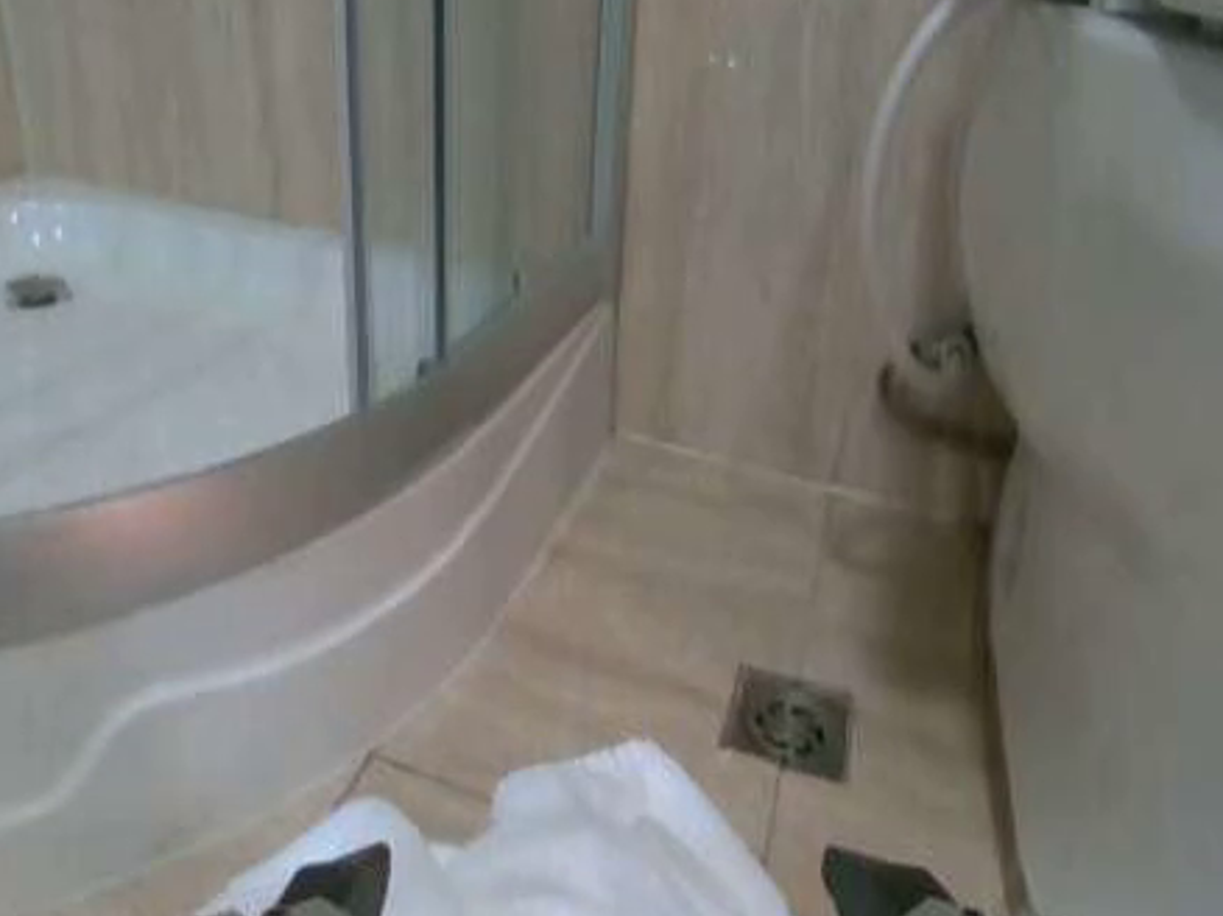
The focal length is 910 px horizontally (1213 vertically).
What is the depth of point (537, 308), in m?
0.816
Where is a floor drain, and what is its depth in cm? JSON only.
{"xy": [791, 724], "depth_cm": 73.3}
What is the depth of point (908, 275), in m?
0.832
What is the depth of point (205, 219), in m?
1.090
